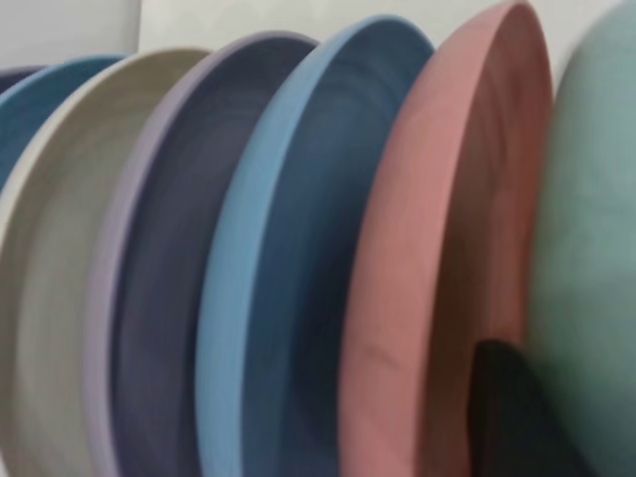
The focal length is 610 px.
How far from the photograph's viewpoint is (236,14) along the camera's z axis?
0.37 m

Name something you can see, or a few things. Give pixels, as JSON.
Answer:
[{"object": "green plate", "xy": [596, 249]}, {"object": "pink plate", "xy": [436, 257]}]

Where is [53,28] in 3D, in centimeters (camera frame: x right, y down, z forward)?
(-16.2, -13.0, 36.7)

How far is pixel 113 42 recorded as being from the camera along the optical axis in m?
0.39

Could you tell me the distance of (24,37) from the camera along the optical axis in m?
0.35

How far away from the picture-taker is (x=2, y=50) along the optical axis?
344mm

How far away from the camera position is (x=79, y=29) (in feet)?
1.24

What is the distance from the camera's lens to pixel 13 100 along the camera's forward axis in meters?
0.20

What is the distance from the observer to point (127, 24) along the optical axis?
1.284 ft

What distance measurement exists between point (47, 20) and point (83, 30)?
2.1cm

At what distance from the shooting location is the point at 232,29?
370 millimetres

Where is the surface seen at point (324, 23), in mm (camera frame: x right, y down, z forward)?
(0, -127, 349)

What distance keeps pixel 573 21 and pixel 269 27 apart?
0.548 ft
